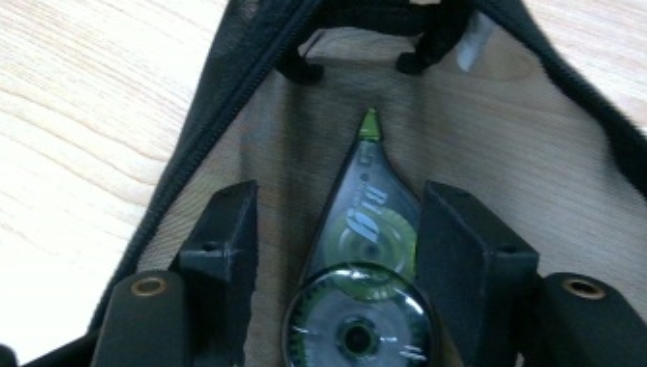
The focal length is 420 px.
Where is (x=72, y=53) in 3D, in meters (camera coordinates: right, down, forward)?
(-0.107, -0.056, 0.173)

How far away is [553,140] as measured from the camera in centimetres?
16.0

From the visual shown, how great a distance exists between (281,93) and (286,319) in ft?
0.298

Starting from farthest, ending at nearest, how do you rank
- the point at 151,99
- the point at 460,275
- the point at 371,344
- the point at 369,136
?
the point at 151,99 > the point at 369,136 > the point at 371,344 > the point at 460,275

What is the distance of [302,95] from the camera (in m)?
0.166

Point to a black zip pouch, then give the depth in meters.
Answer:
[566,159], 0.158 meters

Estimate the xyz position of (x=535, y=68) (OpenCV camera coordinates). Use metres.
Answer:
(0.082, -0.044, 0.169)

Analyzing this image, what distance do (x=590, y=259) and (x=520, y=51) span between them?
0.082m

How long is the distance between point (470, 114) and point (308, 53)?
6.8 cm

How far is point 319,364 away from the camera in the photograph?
0.353ft

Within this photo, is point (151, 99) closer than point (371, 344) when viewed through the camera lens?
No

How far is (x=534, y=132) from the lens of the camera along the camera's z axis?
161 millimetres

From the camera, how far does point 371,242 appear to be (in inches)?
4.84

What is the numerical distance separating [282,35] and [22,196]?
0.444 feet

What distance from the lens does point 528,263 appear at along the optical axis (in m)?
0.072

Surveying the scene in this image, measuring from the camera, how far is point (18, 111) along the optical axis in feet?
0.544

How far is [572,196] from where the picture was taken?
0.154 metres

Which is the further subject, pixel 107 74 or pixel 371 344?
pixel 107 74
